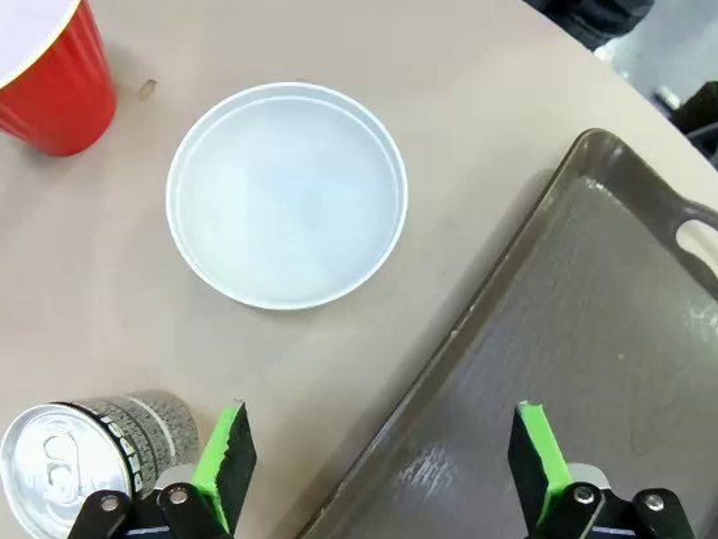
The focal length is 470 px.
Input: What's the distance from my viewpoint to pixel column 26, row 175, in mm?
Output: 253 mm
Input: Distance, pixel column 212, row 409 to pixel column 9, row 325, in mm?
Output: 142 mm
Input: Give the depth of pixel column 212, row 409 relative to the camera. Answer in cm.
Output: 23.8 cm
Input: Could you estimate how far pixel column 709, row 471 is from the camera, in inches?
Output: 9.9 in
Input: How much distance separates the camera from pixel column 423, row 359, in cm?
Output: 25.3 cm
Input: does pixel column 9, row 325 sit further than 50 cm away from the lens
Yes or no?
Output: no
